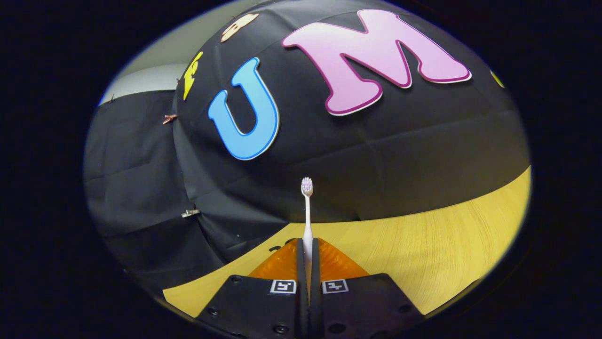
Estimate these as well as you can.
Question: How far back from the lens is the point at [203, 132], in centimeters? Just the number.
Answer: 57.1

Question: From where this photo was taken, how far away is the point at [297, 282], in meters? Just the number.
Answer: 0.068

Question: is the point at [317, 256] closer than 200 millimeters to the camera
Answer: Yes

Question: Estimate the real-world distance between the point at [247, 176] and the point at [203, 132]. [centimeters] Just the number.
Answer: 34.5

